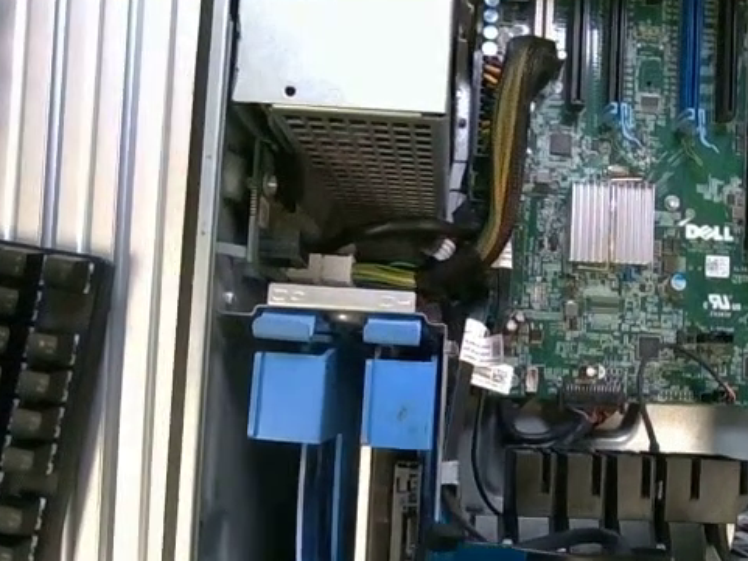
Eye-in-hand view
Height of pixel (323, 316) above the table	0.148 meters
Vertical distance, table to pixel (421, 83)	0.161 meters
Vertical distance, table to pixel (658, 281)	0.016 meters
